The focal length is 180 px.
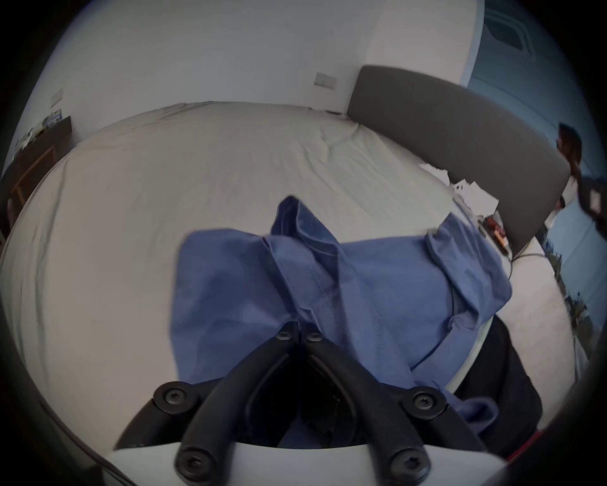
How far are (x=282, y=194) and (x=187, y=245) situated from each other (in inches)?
5.55

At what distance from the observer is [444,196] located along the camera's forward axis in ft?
1.496

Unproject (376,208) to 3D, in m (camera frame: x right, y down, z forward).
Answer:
(0.119, -0.058, 0.275)

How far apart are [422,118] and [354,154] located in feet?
2.217

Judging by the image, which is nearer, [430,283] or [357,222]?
[430,283]

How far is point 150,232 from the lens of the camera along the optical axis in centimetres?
15.1

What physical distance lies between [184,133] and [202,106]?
622 mm

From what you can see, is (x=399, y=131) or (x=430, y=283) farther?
(x=399, y=131)

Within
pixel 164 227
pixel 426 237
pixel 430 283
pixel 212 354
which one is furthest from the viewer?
pixel 426 237

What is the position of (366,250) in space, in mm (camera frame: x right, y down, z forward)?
(73, 7, 200)

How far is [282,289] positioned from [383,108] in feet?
4.199

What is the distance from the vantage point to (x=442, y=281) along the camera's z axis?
186mm

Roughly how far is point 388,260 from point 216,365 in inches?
7.81

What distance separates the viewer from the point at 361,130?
0.814 metres

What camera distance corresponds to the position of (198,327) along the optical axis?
0.113 metres

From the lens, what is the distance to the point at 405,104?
0.727 metres

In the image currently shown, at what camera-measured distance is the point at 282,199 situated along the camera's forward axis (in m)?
0.233

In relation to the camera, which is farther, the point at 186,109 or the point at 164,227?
the point at 186,109

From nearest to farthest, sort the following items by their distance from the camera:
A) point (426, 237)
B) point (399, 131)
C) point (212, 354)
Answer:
point (212, 354)
point (426, 237)
point (399, 131)

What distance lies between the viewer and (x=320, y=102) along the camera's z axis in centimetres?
111.1

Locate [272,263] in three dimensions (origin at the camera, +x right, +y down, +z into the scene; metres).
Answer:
(-0.028, 0.017, 0.158)

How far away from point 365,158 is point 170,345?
545 millimetres

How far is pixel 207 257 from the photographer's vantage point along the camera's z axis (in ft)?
0.491
